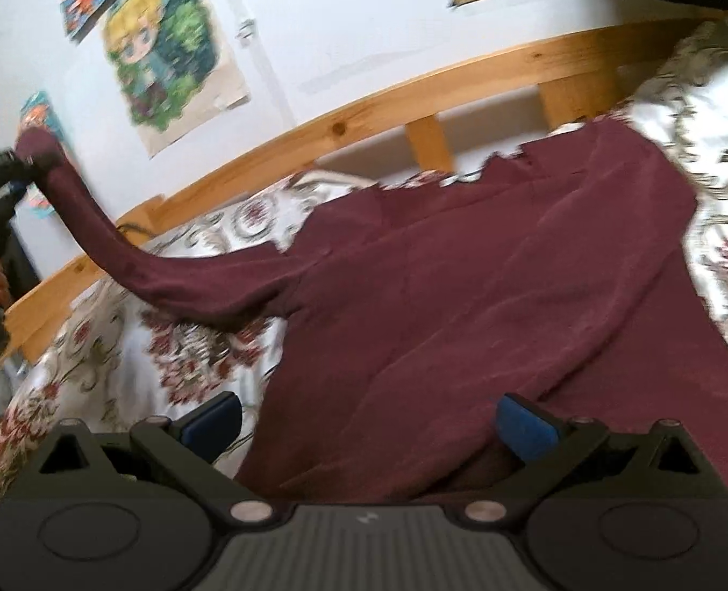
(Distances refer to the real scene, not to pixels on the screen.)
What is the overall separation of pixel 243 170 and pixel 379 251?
12.08 inches

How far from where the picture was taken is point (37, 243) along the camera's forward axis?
0.91 meters

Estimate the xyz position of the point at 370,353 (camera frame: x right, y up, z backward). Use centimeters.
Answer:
(0.5, -4.6, -31.8)

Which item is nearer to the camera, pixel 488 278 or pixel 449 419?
pixel 449 419

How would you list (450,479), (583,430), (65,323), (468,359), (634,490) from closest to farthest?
(634,490) → (583,430) → (450,479) → (468,359) → (65,323)

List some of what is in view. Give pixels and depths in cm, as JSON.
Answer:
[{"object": "sweater", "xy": [473, 303], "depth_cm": 29.7}]

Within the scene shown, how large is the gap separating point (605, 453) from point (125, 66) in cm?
88.2

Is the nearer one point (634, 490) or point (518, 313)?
point (634, 490)

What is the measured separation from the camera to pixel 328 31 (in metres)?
0.51

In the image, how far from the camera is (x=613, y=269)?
245mm

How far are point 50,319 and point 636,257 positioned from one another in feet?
2.41

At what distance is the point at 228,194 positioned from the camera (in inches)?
23.81

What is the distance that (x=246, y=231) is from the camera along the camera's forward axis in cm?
51.1

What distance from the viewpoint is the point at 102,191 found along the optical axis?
0.75 metres

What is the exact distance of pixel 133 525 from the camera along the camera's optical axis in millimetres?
45

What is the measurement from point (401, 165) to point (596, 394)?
427 mm

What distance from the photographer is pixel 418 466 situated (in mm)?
214

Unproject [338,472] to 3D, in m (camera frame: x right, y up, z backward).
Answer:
(-0.016, -0.113, -0.237)
